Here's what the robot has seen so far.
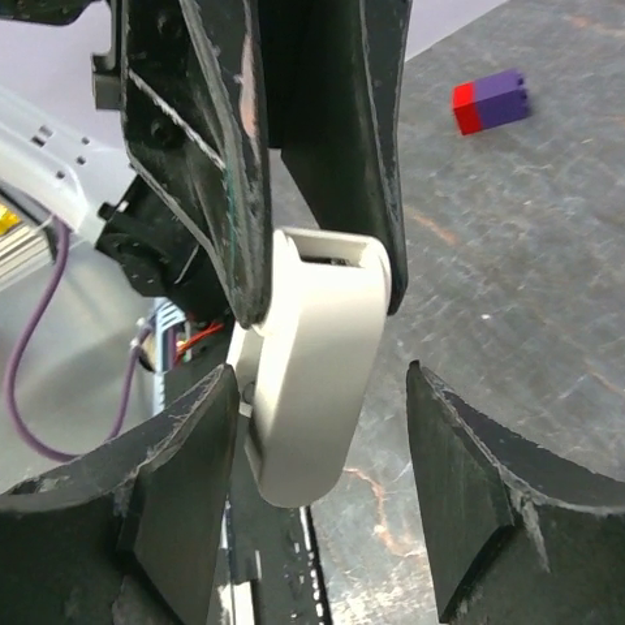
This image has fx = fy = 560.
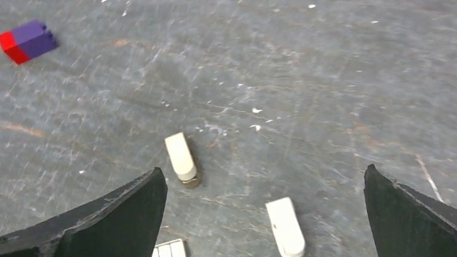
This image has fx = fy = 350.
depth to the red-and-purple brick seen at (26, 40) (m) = 0.47
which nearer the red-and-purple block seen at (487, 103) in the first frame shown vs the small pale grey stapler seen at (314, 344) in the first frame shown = small pale grey stapler
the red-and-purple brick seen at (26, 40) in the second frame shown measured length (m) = 0.07
